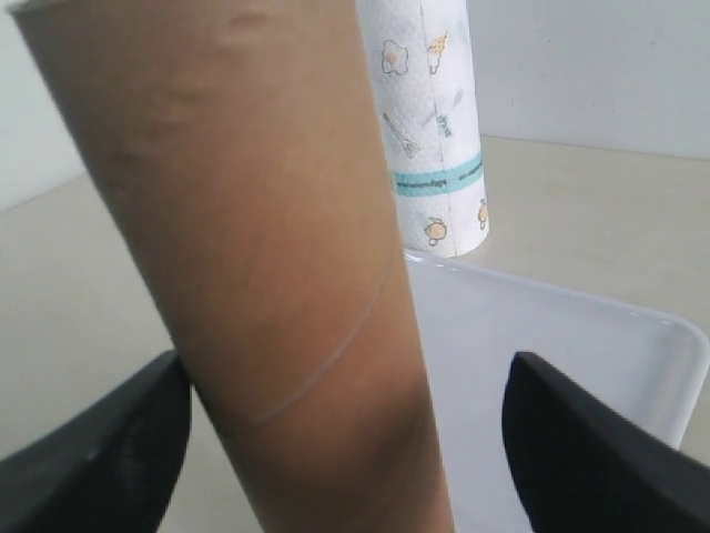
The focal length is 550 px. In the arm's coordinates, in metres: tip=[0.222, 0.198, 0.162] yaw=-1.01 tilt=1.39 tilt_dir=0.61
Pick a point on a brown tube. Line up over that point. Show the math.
Brown tube: at (220, 117)
Spot straight below the gripper: below the picture
Error right in the picture ≈ -0.003 m
Error up in the picture ≈ -0.014 m, after correcting for the viewing angle (in raw pixels, the point is above the landing spot)
Picture right, in the arm's axes = (cos(yaw), sin(yaw)) = (cos(-1.01), sin(-1.01)) = (0.532, -0.847)
Picture up, in the arm's axes = (-sin(yaw), cos(yaw)) = (0.847, 0.532)
Move = error right × picture right + error up × picture up = -0.003 × (0.532, -0.847) + (-0.014) × (0.847, 0.532) = (-0.013, -0.005) m
Goal = tip + move = (0.222, 0.198) + (-0.013, -0.005) = (0.209, 0.193) m
Distance to move = √((-0.013)² + (-0.005)²) = 0.014 m
Lined up before moving (within 0.02 m)? 0.014 < 0.02, so yes
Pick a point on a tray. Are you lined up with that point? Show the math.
Tray: at (639, 358)
Spot straight below the gripper: below the picture
Error right in the picture ≈ 0.140 m
Error up in the picture ≈ 0.163 m
Picture right, in the arm's axes = (cos(yaw), sin(yaw)) = (cos(-1.01), sin(-1.01)) = (0.532, -0.847)
Picture up, in the arm's axes = (-sin(yaw), cos(yaw)) = (0.847, 0.532)
Move = error right × picture right + error up × picture up = 0.140 × (0.532, -0.847) + 0.163 × (0.847, 0.532) = (0.213, -0.032) m
Goal = tip + move = (0.222, 0.198) + (0.213, -0.032) = (0.435, 0.166) m
Distance to move = √(0.213² + (-0.032)²) = 0.215 m
Lined up (within 0.02 m)? 0.215 ≥ 0.02, so no
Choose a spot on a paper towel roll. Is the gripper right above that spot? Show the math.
Paper towel roll: at (417, 41)
Spot straight below the gripper: below the picture
Error right in the picture ≈ 0.050 m
Error up in the picture ≈ 0.323 m
Picture right, in the arm's axes = (cos(yaw), sin(yaw)) = (cos(-1.01), sin(-1.01)) = (0.532, -0.847)
Picture up, in the arm's axes = (-sin(yaw), cos(yaw)) = (0.847, 0.532)
Move = error right × picture right + error up × picture up = 0.050 × (0.532, -0.847) + 0.323 × (0.847, 0.532) = (0.300, 0.129) m
Goal = tip + move = (0.222, 0.198) + (0.300, 0.129) = (0.522, 0.327) m
Distance to move = √(0.300² + 0.129²) = 0.327 m
Lined up (within 0.02 m)? 0.327 ≥ 0.02, so no
